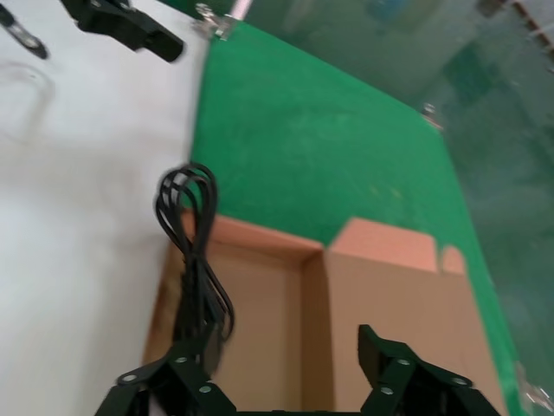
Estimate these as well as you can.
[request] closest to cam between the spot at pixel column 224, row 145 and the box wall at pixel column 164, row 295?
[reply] It's the box wall at pixel column 164, row 295.
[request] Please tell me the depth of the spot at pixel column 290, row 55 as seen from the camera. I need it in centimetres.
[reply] Roughly 68.9 centimetres.
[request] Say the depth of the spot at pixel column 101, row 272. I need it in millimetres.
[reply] 335 millimetres.
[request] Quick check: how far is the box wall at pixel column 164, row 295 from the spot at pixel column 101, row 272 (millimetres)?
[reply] That's roughly 66 millimetres.
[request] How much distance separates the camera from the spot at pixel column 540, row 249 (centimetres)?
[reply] About 229.7 centimetres.
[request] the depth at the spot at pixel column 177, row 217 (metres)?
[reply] It's roughly 0.332 metres from the lens.
